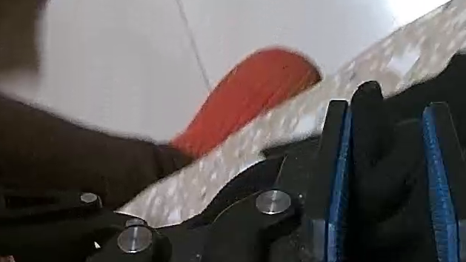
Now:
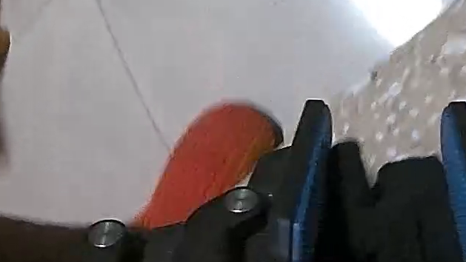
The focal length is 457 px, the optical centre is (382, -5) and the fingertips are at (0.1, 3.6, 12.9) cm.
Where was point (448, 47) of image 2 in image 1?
out of view
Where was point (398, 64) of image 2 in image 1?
out of view
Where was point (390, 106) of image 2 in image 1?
[461, 25]
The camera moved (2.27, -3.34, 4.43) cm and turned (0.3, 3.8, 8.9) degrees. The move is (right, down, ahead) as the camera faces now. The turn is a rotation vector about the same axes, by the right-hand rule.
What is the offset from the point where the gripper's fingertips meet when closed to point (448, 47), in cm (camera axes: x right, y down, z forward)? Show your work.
Same point in image 1: out of view, so can't triangulate
Depth ≈ 18.0 cm
Right of the camera = (x − centre x) × depth / focal length = (448 − 382) × 18.0 / 457 = 2.6 cm
Down from the camera = (y − centre y) × depth / focal length = (47 − (-5)) × 18.0 / 457 = 2.0 cm
From the fingertips = (right, down, depth) − fingertips = (2.6, 2.0, 18.0) − (0.1, 3.6, 12.9) = (2.5, -1.6, 5.1) cm
Between the fingers? no
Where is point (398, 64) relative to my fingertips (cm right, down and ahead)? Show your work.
Same point in image 1: out of view, so can't triangulate
Depth ≈ 19.8 cm
Right of the camera = (x − centre x) × depth / focal length = (398 − 382) × 19.8 / 457 = 0.7 cm
Down from the camera = (y − centre y) × depth / focal length = (64 − (-5)) × 19.8 / 457 = 3.0 cm
From the fingertips = (right, down, depth) − fingertips = (0.7, 3.0, 19.8) − (0.1, 3.6, 12.9) = (0.6, -0.6, 6.9) cm
Between the fingers? no
